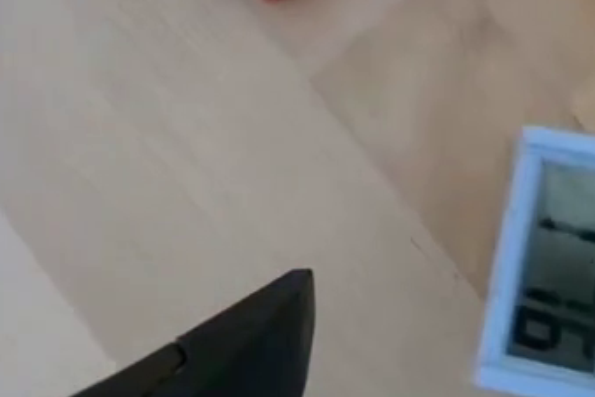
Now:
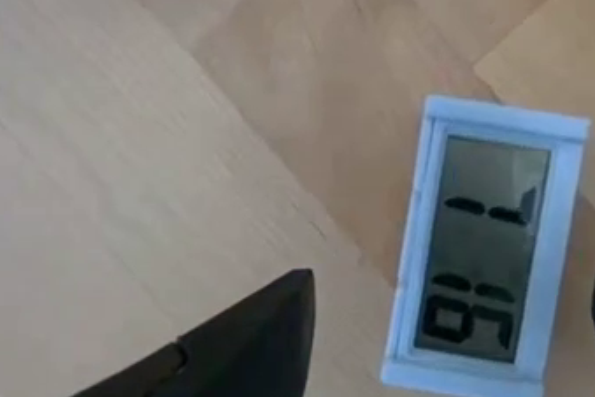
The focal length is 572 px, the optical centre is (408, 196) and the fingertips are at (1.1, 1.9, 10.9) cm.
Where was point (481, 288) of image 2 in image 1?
[570, 304]
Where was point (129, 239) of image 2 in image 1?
[245, 243]
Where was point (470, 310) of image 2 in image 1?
[558, 323]
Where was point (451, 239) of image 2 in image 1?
[543, 258]
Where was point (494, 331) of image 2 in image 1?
[578, 343]
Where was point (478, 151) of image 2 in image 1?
[570, 178]
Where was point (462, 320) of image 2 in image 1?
[550, 332]
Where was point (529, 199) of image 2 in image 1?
out of view
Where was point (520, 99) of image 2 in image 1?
out of view
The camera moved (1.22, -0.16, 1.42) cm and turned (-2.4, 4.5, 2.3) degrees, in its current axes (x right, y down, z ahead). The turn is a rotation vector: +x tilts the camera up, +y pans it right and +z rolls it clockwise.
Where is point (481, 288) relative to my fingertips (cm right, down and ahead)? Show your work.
Match in image 1: (570, 304)
Lens distortion: small
Without the rotation = (570, 304) rotated by (2.4, -4.5, -2.3) degrees = (525, 272)
Disparity in x = 525 − 481 = 44 px
Pixels from centre = 525 − 408 = 117 px
Depth = (focal length × move right − pixels from centre × move ahead) / disparity = (572 × 1.22 − 117 × 1.42) / 44 = (697.84 − 166.14) / 44 = 531.7 / 44 = 12.1 cm
Right of the camera = (x − centre x) × depth / focal length = (481 − 408) × 12.1 / 572 = 1.5 cm
Down from the camera = (y − centre y) × depth / focal length = (288 − 196) × 12.1 / 572 = 1.9 cm
From the fingertips = (right, down, depth) − fingertips = (1.5, 1.9, 12.1) − (1.1, 1.9, 10.9) = (0.4, 0.0, 1.2) cm
Between the fingers? maybe
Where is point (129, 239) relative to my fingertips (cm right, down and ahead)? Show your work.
Match in image 1: (245, 243)
Lens distortion: small
Without the rotation = (245, 243) rotated by (2.4, -4.5, -2.3) degrees = (197, 227)
Disparity in x = 197 − 129 = 68 px
Pixels from centre = 197 − 408 = -211 px
Depth = (focal length × move right − pixels from centre × move ahead) / disparity = (572 × 1.22 − (-211) × 1.42) / 68 = (697.84 − (-299.62)) / 68 = 997.46 / 68 = 14.7 cm
Right of the camera = (x − centre x) × depth / focal length = (129 − 408) × 14.7 / 572 = -7.2 cm
Down from the camera = (y − centre y) × depth / focal length = (239 − 196) × 14.7 / 572 = 1.1 cm
From the fingertips = (right, down, depth) − fingertips = (-7.2, 1.1, 14.7) − (1.1, 1.9, 10.9) = (-8.3, -0.8, 3.8) cm
Between the fingers? no
